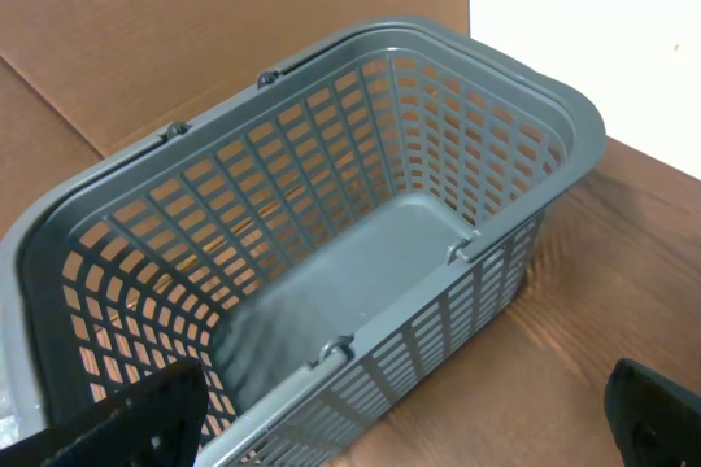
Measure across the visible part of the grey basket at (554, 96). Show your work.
True size ≈ 42.1 cm
Edges: (21, 418), (591, 103)
Apparent size = √((591 − 21)² + (418 − 103)²) = 651 px
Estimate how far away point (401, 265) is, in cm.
57.4
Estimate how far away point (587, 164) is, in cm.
29.1
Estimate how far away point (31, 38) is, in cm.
41.1
